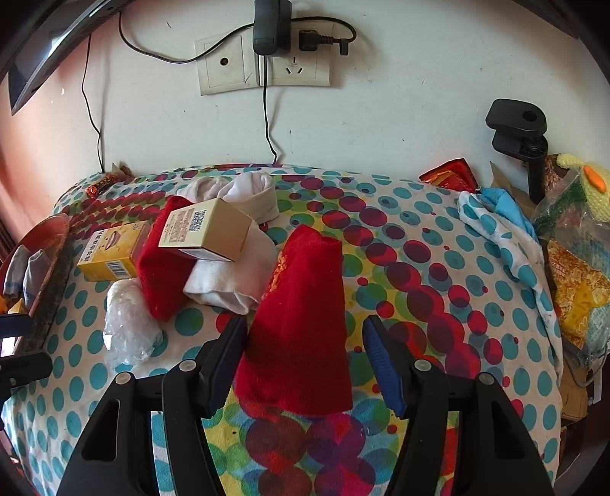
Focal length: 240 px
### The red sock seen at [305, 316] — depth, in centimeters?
10.5 cm.

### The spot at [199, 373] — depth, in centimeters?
7.0 cm.

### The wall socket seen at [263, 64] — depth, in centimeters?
19.9 cm.

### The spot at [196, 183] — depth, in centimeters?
21.5 cm.

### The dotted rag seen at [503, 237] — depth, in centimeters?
17.6 cm.

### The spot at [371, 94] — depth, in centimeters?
21.9 cm.

